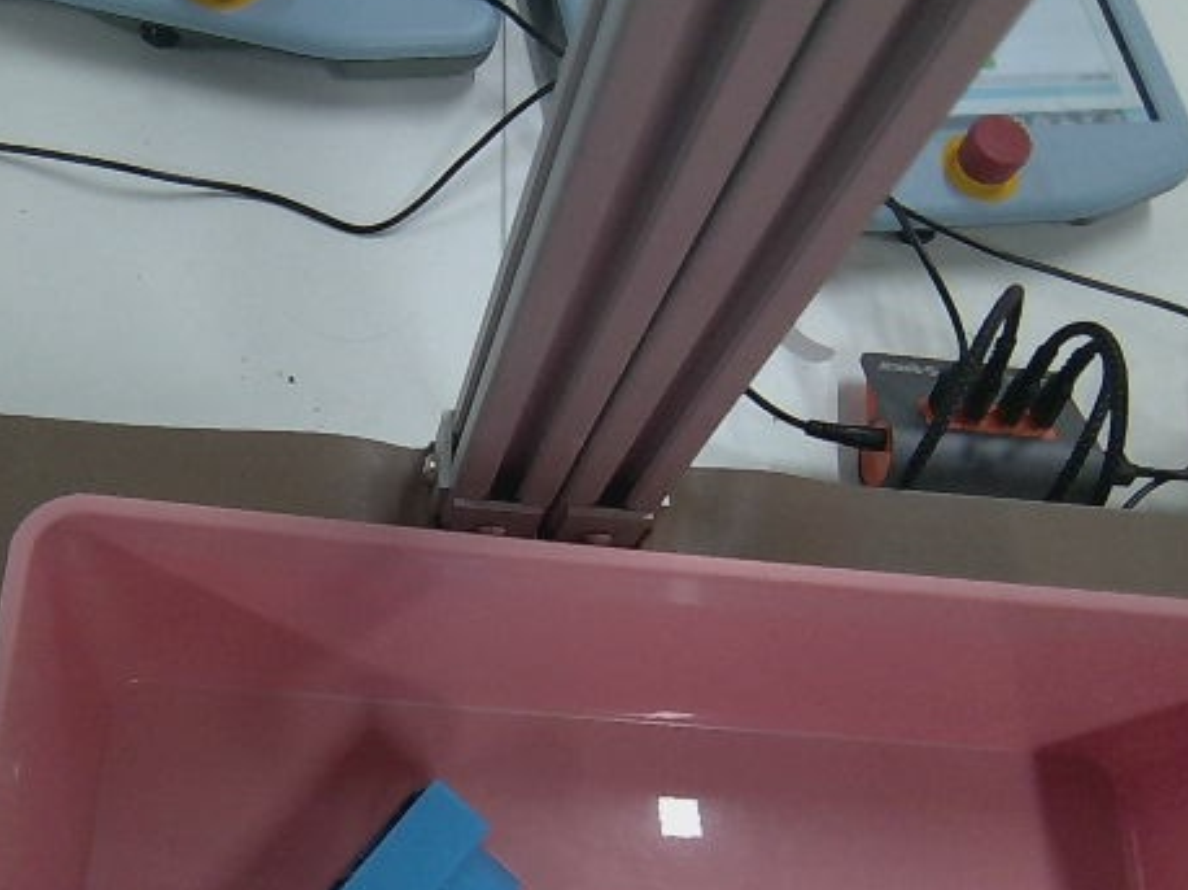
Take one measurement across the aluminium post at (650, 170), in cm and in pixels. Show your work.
Actual size ≈ 6.8 cm
Edge pixels: (548, 97), (815, 290)
Size in pixels = √((815 - 548)² + (290 - 97)²) = 329 px
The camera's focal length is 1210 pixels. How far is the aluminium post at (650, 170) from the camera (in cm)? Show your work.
Distance = focal length · actual size / size in pixels = 1210 · 6.8 / 329 = 25.0 cm
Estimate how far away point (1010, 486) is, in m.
0.50
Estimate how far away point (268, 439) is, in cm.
36.9
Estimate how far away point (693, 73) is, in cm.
20.3
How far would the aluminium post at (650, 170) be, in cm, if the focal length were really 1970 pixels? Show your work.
Distance = focal length · actual size / size in pixels = 1970 · 6.8 / 329 = 40.7 cm
